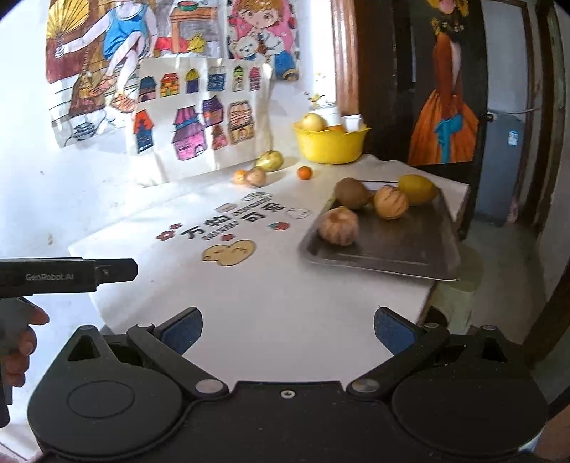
Operator: Distance from the yellow bowl at pixel (330, 144) to the yellow lemon at pixel (417, 190)?
Robot: 11.3 in
Operator: Distance from camera to the pale apple at pixel (314, 122): does it exceed 40 in? Write 1 for yes and 0 for no.
Robot: 0
Operator: How far into the scene is the yellow duck at pixel (230, 252), counting from the camera?
Robot: 13.4 in
Operator: What is the distance between the camera and the metal tray at pixel (410, 253)?
Robot: 12.3 in
Operator: How far off is the yellow lemon at pixel (417, 190) from whoever took this picture?
Robot: 15.5 in
